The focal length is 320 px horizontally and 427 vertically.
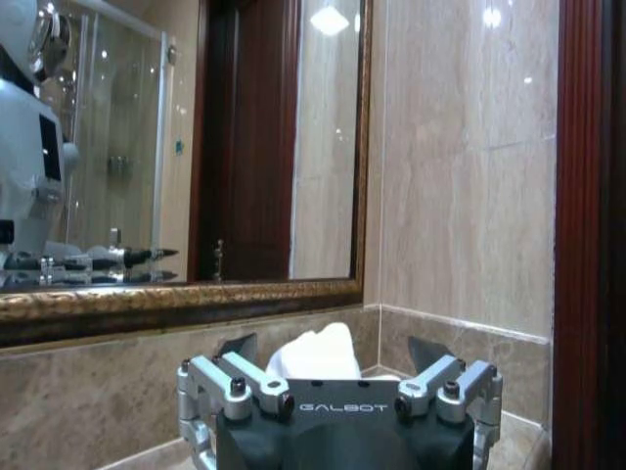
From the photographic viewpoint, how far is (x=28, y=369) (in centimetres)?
35.6

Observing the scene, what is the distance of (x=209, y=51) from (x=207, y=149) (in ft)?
1.270

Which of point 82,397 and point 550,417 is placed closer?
point 82,397

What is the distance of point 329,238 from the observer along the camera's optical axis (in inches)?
39.41

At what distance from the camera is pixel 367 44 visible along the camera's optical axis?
0.785 m

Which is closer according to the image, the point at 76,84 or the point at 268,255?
the point at 268,255

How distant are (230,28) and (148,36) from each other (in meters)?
0.654

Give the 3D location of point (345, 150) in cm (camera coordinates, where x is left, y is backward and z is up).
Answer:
(-9.0, -98.1, 20.2)

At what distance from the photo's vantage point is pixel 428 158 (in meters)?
0.792

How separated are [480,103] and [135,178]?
76.06 inches

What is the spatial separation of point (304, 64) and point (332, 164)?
321mm

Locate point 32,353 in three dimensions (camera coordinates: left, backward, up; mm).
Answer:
(316, -358, -97)

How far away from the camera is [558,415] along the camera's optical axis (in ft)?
1.859

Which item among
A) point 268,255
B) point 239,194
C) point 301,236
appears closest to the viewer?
point 301,236

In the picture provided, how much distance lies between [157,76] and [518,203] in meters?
2.071

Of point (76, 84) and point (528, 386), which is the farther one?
point (76, 84)

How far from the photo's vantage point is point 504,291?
656 mm

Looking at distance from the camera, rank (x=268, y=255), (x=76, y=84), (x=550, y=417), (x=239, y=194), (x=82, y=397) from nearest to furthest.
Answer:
1. (x=82, y=397)
2. (x=550, y=417)
3. (x=268, y=255)
4. (x=239, y=194)
5. (x=76, y=84)

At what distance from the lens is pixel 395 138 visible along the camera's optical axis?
86.3 cm

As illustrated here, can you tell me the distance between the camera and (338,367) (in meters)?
0.459

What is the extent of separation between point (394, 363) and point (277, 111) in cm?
93.4

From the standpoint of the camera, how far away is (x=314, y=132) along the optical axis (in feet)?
3.522

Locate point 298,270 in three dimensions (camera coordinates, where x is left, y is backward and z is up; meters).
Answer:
(0.058, -1.075, -0.081)
